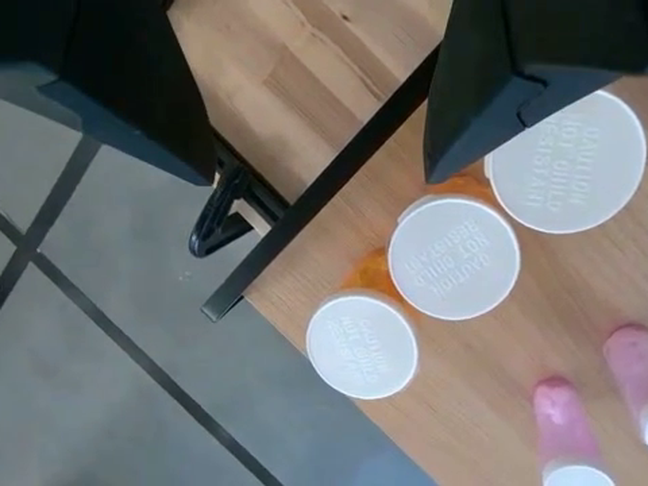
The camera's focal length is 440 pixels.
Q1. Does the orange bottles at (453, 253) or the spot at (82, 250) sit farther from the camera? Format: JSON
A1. {"value": "spot at (82, 250)"}

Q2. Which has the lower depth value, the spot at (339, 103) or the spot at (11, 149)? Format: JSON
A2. {"value": "spot at (339, 103)"}

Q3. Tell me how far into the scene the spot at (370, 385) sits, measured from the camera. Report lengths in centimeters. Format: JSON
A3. {"value_cm": 17.4}

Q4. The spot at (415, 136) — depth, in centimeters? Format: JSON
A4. {"value_cm": 20.4}

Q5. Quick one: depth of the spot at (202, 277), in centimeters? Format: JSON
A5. {"value_cm": 154.0}

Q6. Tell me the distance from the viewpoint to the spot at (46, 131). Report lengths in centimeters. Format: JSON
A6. {"value_cm": 154.7}

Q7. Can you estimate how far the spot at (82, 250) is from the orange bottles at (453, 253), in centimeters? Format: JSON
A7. {"value_cm": 179.3}

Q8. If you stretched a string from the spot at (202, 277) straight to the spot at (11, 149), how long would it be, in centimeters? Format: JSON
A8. {"value_cm": 83.3}

